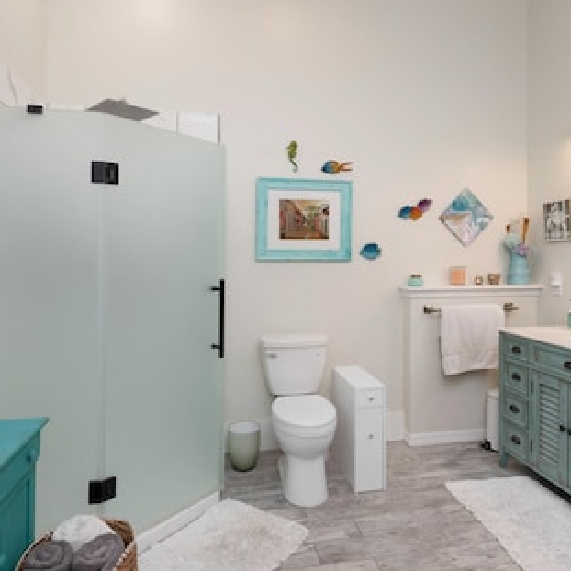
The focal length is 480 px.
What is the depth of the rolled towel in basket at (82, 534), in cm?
156.2
